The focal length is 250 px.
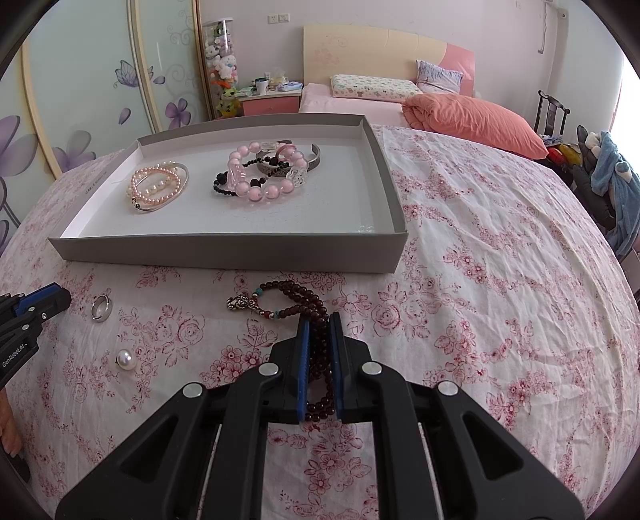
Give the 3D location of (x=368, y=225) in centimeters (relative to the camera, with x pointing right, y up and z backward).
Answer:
(3.5, 2.5, -17.6)

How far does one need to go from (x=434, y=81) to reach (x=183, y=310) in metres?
2.19

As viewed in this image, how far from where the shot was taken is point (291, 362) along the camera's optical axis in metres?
0.08

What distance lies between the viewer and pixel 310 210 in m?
0.19

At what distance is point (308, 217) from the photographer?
18.2 centimetres

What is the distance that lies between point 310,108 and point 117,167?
1.27 meters

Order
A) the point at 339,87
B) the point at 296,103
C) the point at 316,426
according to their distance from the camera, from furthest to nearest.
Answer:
the point at 296,103, the point at 339,87, the point at 316,426

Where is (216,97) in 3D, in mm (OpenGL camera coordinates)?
(-883, 1388, -1634)

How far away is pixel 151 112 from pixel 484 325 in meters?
1.75

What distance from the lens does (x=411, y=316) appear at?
132 millimetres

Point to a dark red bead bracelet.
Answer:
[308,304]

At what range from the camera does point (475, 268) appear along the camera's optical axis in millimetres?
153

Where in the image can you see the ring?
(100, 308)

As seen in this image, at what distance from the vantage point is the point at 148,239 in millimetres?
126

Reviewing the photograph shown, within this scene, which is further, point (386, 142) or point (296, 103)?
point (296, 103)

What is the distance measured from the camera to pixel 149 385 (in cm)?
10.1

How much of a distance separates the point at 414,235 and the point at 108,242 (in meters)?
0.23

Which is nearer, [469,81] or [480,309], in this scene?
[480,309]

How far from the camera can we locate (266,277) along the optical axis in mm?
149
